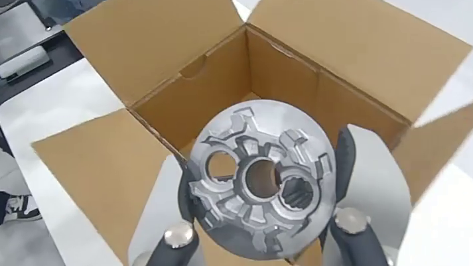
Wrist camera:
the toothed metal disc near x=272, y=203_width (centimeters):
4.7
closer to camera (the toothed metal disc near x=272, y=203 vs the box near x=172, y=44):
toothed metal disc
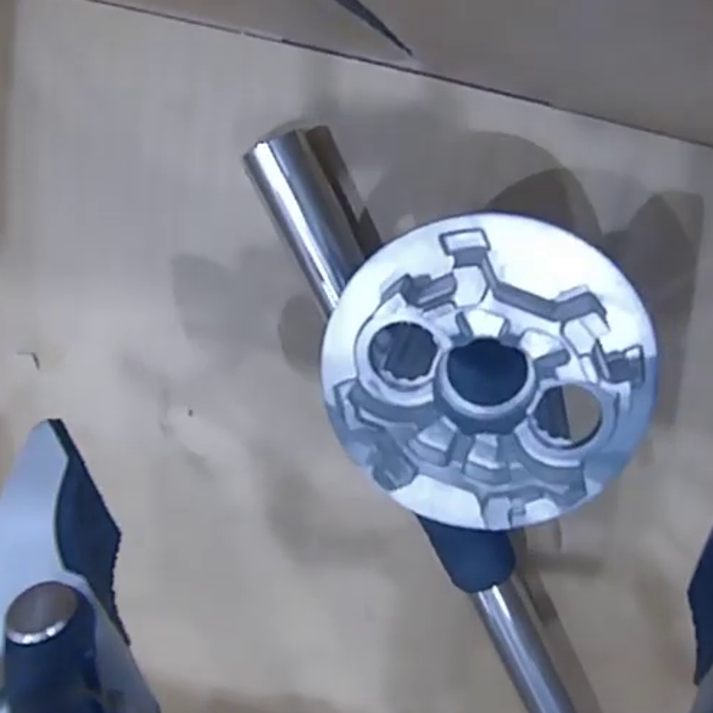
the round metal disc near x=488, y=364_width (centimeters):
6.1
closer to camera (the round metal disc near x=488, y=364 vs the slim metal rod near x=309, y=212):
round metal disc
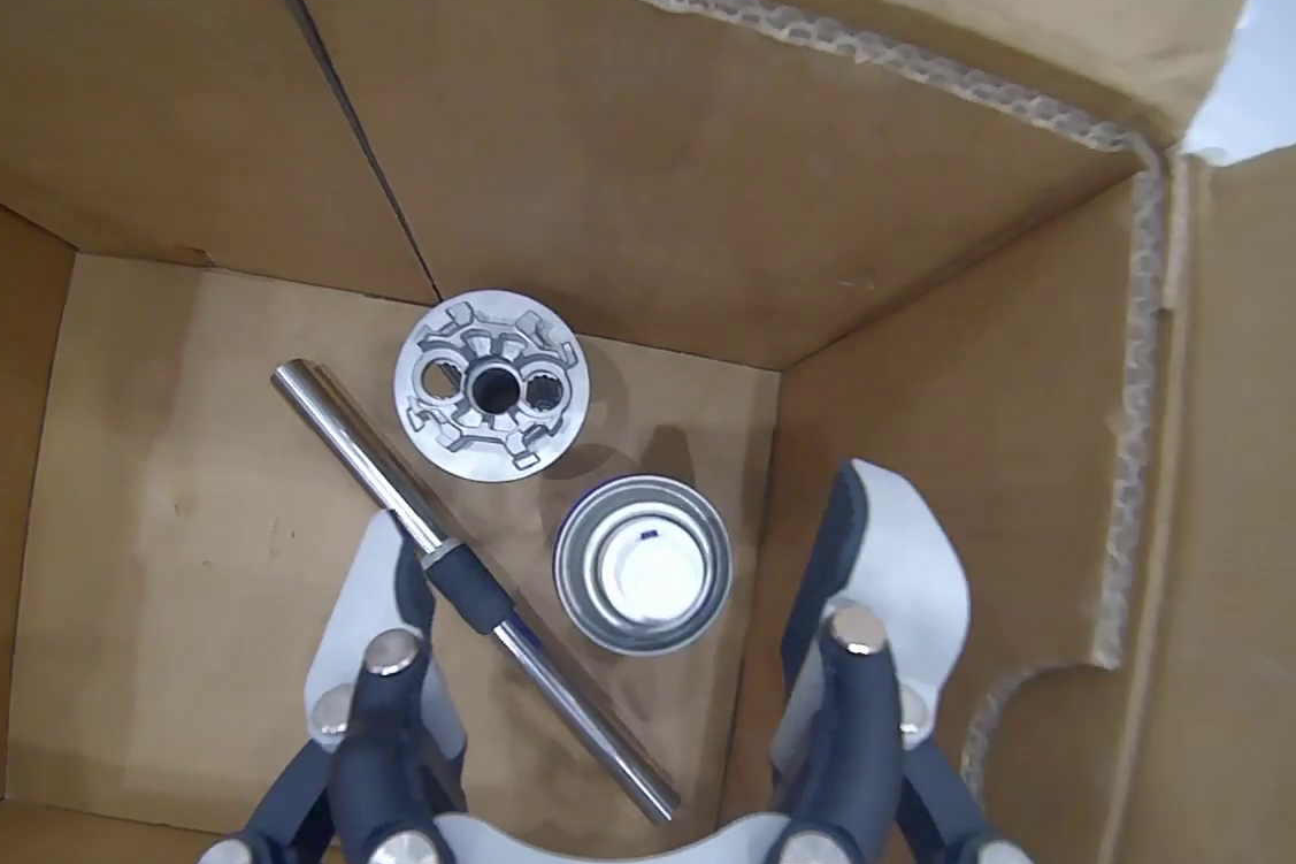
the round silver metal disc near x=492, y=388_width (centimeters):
5.9
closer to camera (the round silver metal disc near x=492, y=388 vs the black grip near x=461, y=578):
round silver metal disc
